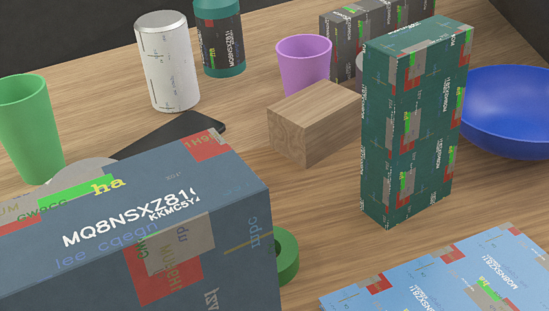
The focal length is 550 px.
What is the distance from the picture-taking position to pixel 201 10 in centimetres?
75.7

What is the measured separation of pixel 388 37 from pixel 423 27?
35mm

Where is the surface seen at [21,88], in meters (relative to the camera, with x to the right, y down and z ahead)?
(-0.285, -0.075, 0.623)

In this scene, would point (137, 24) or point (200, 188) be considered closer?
point (200, 188)

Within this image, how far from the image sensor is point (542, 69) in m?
0.659

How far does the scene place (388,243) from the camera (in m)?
0.518

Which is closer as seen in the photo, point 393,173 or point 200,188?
point 200,188

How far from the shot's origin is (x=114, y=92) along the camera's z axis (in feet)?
2.629

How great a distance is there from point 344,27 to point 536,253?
0.380 m

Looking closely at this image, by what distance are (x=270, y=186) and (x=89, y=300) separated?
0.366 m

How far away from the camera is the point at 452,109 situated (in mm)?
497

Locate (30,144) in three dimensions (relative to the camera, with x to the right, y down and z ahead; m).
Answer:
(-0.264, -0.012, 0.597)

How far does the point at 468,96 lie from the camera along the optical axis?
2.202 feet

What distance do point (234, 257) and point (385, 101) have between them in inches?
9.21

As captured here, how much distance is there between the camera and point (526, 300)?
0.442m

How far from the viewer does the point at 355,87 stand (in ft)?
2.499

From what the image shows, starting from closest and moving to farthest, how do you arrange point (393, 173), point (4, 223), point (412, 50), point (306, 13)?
point (4, 223), point (412, 50), point (393, 173), point (306, 13)
